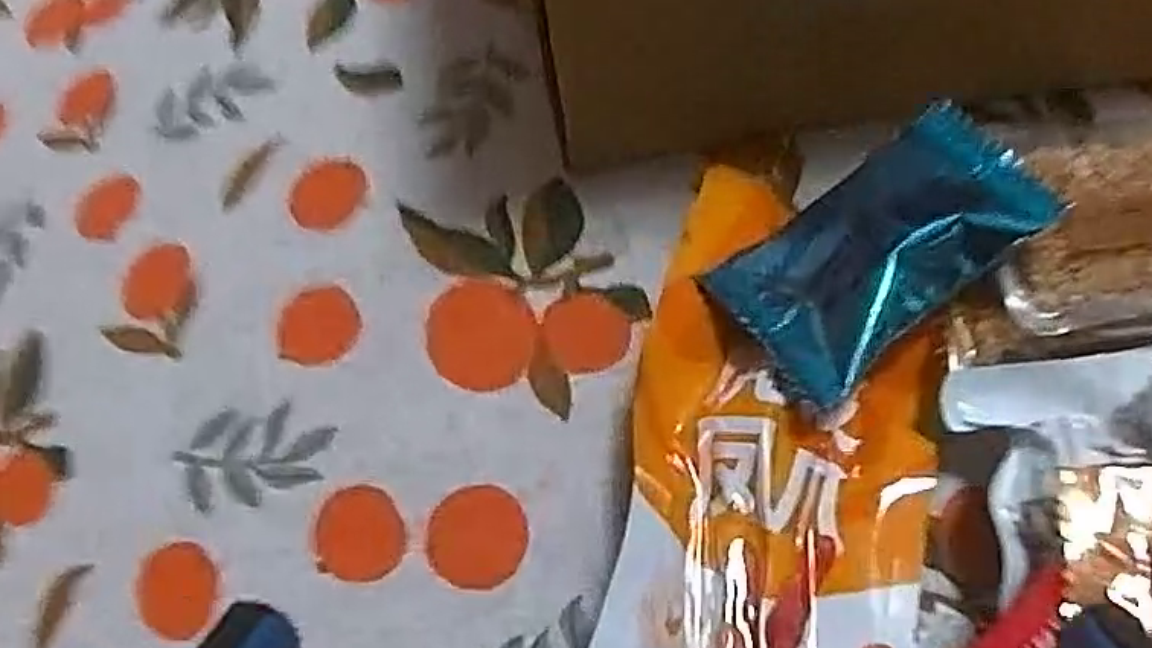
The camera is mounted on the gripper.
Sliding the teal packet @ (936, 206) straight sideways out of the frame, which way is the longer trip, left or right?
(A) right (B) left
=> B
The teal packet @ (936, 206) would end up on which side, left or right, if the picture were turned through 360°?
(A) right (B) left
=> A
